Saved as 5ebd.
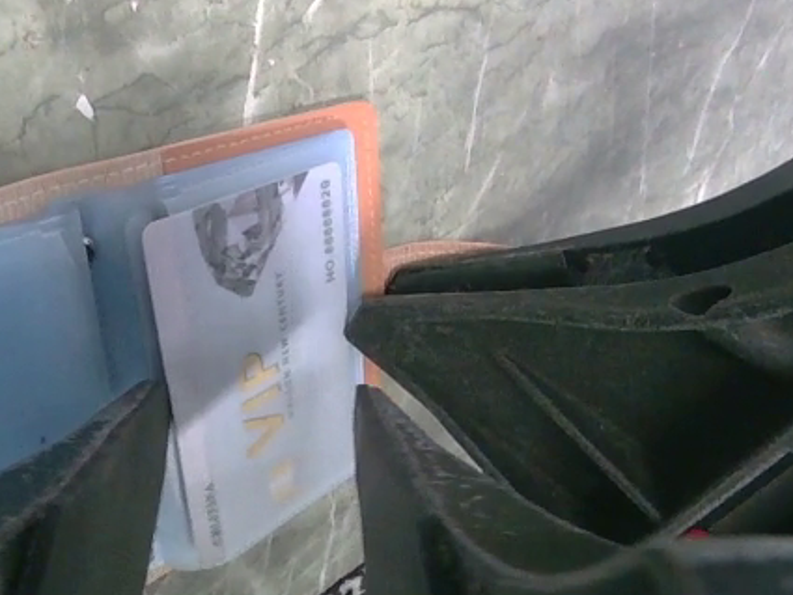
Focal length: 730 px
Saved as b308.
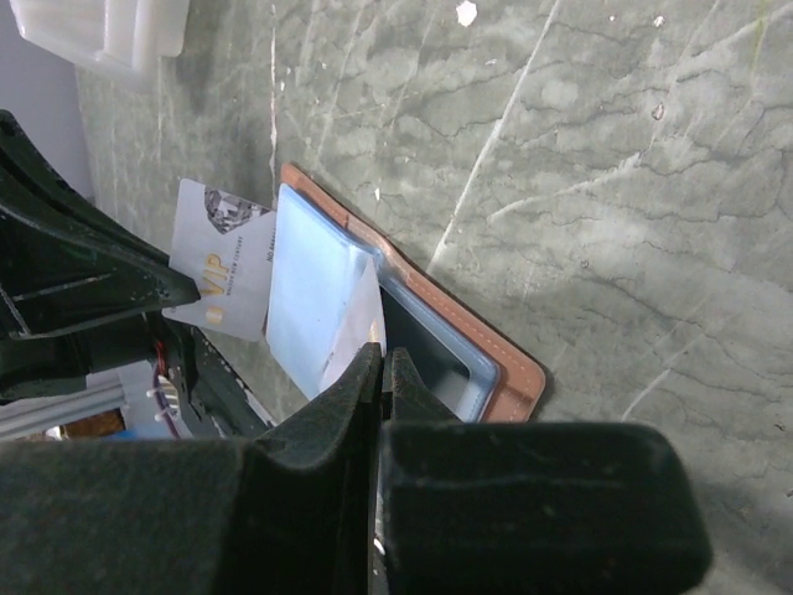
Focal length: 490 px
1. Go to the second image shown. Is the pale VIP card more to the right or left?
Left.
